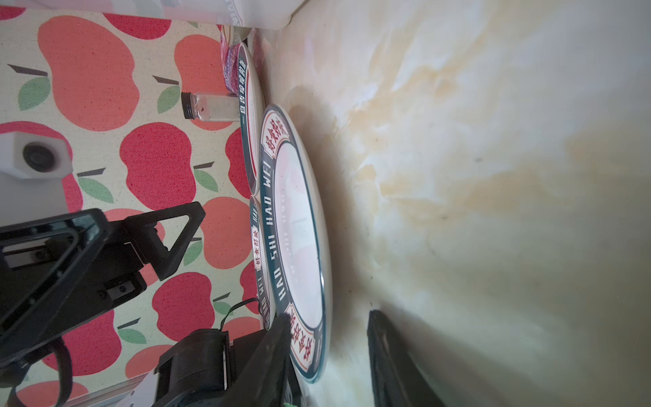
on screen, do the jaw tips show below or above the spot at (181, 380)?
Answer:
above
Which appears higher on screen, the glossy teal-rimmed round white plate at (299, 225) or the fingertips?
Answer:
the glossy teal-rimmed round white plate at (299, 225)
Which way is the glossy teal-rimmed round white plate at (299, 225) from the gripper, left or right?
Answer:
left
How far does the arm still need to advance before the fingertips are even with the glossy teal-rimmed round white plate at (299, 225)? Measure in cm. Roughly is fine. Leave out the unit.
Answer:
9
